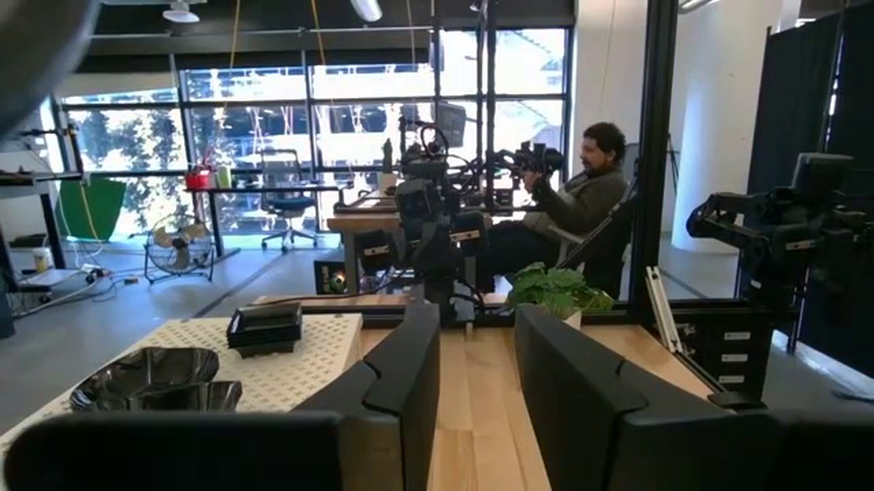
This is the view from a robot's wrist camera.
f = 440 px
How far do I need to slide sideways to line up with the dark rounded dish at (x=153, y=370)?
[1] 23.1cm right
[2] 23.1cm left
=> [2]
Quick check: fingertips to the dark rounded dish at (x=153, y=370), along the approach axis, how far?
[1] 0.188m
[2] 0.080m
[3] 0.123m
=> [1]
